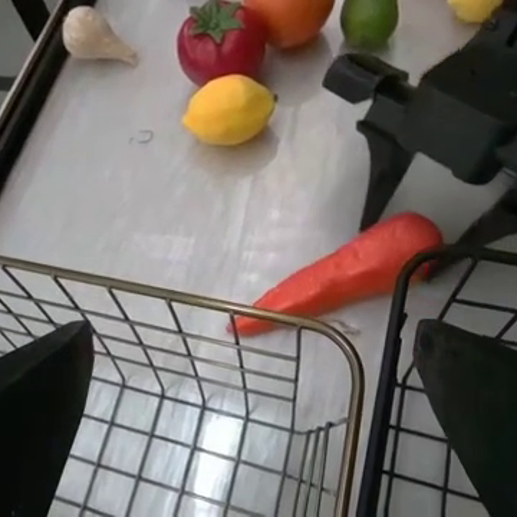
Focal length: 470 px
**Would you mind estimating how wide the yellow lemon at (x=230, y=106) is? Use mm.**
58 millimeters wide.

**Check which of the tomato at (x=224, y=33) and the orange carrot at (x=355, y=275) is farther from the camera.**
The farther one is the tomato.

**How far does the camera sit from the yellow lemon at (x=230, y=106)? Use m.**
That's 0.346 meters.

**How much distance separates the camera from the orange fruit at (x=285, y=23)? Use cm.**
I'd say 37.5 centimeters.

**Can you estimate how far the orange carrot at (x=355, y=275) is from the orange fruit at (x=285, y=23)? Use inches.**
~8.7 inches

